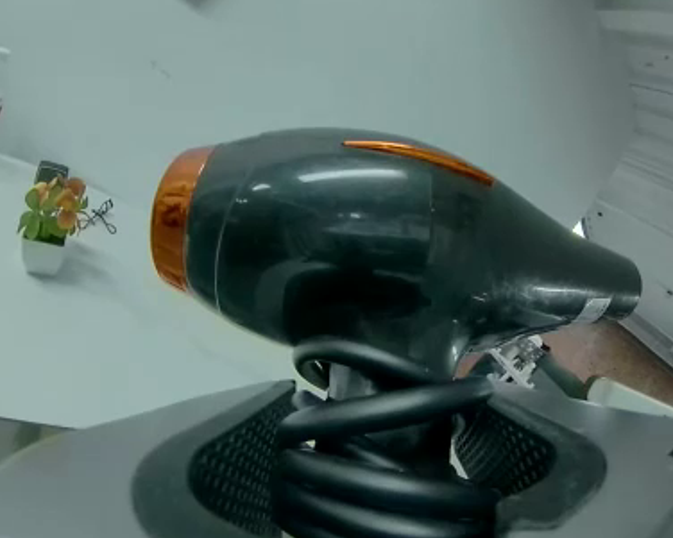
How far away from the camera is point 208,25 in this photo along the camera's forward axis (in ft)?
1.422

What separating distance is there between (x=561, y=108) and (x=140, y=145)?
54.74 inches

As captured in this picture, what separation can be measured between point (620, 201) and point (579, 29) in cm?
165.1

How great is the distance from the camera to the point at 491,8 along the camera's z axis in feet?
1.608

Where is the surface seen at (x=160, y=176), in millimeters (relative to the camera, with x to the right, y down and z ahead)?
(-431, -215, 590)

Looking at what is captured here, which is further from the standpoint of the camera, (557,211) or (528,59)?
(557,211)

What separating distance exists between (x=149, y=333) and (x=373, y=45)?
0.838 m

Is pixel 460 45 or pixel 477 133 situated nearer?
pixel 460 45

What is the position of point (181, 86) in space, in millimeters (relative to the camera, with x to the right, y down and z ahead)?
(-355, -388, 494)

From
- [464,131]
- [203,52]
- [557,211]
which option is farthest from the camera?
[557,211]

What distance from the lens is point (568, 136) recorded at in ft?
2.694

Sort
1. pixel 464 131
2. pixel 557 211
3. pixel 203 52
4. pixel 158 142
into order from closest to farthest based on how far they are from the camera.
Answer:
pixel 203 52 → pixel 158 142 → pixel 464 131 → pixel 557 211

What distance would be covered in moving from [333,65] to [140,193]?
1.837 ft

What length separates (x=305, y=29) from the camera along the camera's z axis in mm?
483

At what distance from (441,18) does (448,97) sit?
0.728 feet

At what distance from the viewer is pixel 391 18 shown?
0.494 m

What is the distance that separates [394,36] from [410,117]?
21.9 centimetres

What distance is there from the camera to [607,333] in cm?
383.6

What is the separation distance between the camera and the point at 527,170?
2.866 ft

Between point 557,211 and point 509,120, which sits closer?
point 509,120

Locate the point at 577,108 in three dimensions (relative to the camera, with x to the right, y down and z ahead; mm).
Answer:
(990, -681, 743)

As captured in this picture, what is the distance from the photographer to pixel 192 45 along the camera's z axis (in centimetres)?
44.9

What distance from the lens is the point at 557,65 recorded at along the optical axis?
61.8 centimetres
